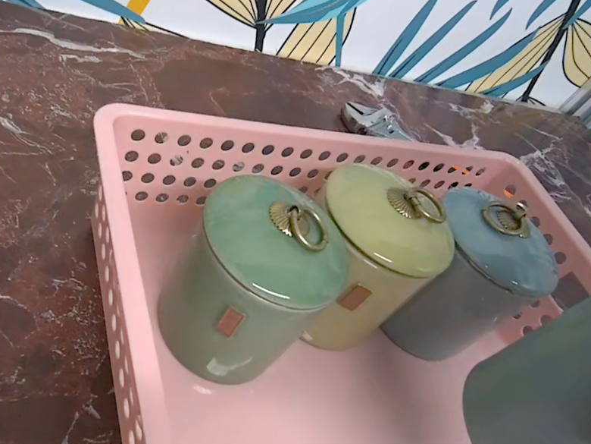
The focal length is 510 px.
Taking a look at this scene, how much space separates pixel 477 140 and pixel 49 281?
530 millimetres

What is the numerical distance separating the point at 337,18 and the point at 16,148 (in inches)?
16.33

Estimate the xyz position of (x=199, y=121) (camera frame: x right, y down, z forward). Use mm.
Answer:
(-58, -56, 302)

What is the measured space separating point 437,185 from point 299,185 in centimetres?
12.5

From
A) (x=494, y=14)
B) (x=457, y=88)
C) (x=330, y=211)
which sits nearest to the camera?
(x=330, y=211)

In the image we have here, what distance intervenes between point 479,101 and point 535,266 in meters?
0.430

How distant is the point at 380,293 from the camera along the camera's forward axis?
310 mm

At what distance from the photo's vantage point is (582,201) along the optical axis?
68.6 centimetres

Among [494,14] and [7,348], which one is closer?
[7,348]

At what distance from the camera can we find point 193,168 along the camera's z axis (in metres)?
0.324

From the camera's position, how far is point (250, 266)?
0.241 m

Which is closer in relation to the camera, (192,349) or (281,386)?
(192,349)

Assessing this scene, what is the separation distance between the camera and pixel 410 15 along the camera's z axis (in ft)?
2.184

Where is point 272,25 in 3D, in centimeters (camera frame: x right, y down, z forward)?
(-3.2, -20.4, 59.3)

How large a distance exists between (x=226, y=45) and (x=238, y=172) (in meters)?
0.288

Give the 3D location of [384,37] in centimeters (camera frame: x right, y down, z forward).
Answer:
(9.5, -20.5, 67.5)

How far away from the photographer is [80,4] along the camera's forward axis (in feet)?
1.563

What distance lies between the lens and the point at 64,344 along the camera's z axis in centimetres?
25.8

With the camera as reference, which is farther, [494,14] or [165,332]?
[494,14]

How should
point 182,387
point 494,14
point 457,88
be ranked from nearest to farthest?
point 182,387 < point 494,14 < point 457,88

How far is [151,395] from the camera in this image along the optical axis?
18.2cm

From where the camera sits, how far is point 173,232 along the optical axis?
13.47 inches

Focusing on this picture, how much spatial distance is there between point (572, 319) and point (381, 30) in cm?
48.8
